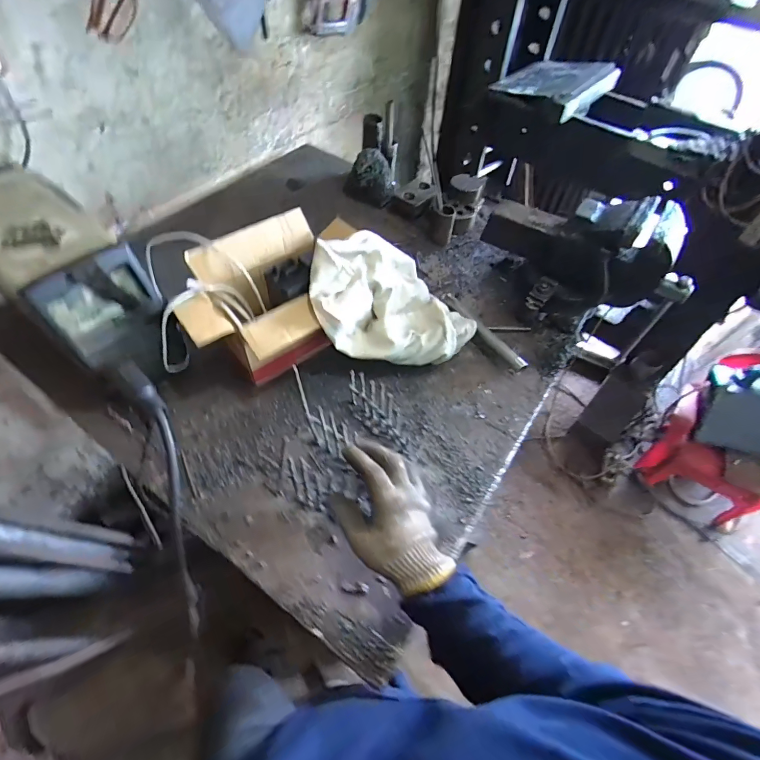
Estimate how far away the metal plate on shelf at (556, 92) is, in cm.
128.1
